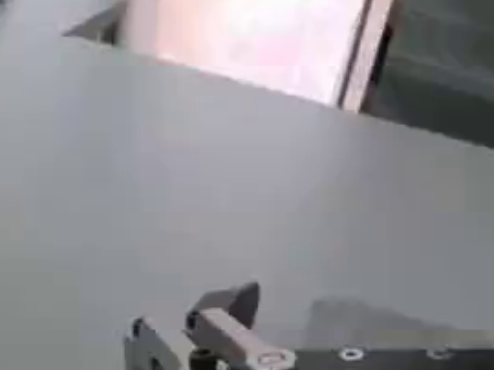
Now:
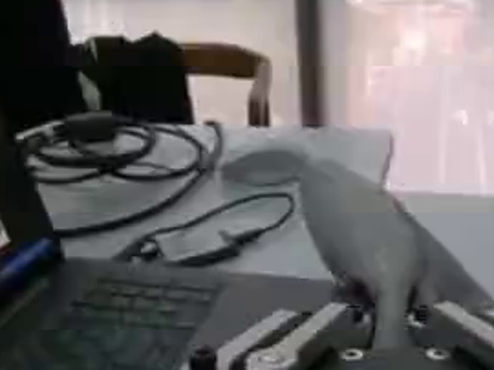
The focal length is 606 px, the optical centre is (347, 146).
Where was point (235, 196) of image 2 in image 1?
out of view
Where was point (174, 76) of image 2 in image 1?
out of view
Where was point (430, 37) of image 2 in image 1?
out of view
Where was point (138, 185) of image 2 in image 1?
out of view
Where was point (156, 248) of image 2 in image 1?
out of view
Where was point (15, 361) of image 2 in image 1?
out of view
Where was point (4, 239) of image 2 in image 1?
out of view
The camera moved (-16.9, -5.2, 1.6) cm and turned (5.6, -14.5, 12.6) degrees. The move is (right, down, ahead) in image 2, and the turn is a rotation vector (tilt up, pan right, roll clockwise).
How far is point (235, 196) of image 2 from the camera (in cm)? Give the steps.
Match in image 1: out of view, so can't triangulate
Depth ~ 63.8 cm
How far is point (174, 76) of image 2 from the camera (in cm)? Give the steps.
Match in image 1: out of view, so can't triangulate
Depth ~ 167.8 cm
